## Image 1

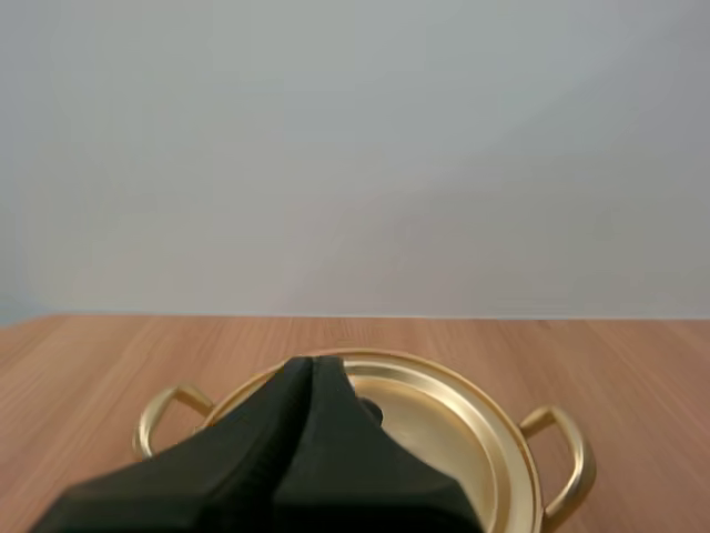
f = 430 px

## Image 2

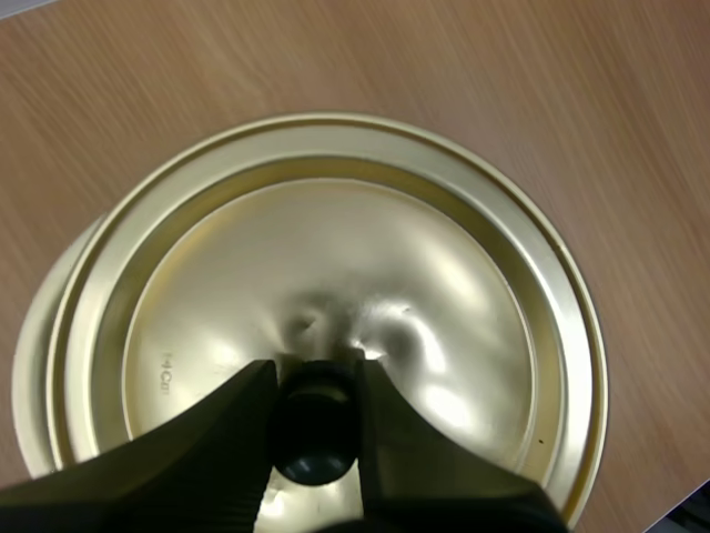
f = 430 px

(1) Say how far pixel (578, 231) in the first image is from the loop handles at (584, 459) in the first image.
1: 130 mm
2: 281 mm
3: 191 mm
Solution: 2: 281 mm
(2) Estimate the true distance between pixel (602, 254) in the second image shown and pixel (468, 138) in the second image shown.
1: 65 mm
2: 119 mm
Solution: 2: 119 mm
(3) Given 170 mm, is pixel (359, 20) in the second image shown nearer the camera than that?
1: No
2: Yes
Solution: 1: No
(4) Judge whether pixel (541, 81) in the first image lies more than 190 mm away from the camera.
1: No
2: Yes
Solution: 2: Yes
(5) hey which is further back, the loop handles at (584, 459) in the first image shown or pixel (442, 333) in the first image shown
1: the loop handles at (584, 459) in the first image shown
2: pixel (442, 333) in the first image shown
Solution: 2: pixel (442, 333) in the first image shown
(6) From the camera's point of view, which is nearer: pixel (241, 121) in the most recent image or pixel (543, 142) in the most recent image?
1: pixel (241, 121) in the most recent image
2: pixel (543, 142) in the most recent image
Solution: 1: pixel (241, 121) in the most recent image
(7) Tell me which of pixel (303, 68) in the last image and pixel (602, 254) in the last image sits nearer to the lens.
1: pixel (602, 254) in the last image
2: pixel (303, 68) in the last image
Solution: 2: pixel (303, 68) in the last image
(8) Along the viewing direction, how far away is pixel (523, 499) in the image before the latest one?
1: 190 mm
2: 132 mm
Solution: 1: 190 mm
